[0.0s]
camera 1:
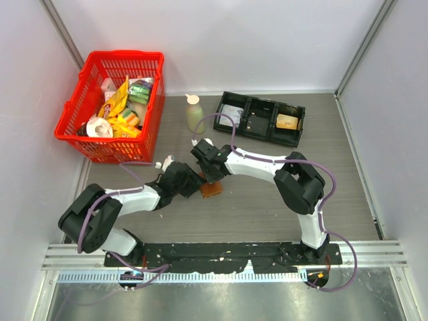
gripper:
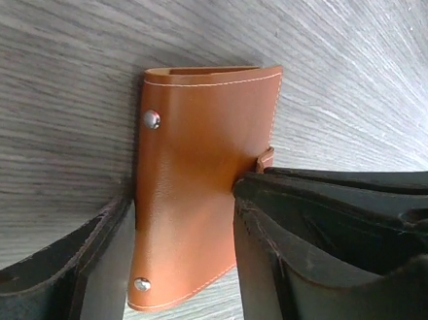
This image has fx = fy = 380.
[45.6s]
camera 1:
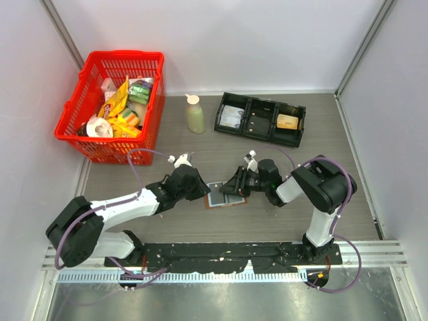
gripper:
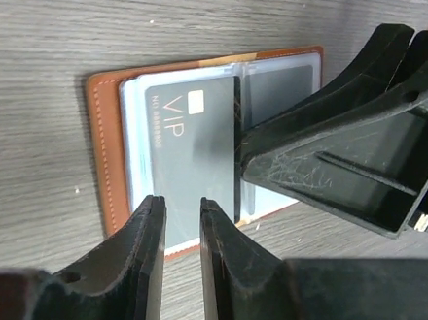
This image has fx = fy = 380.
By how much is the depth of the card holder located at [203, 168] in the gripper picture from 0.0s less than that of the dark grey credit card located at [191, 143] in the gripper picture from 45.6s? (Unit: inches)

1.5 inches.

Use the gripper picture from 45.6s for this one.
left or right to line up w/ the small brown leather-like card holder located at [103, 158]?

Left.

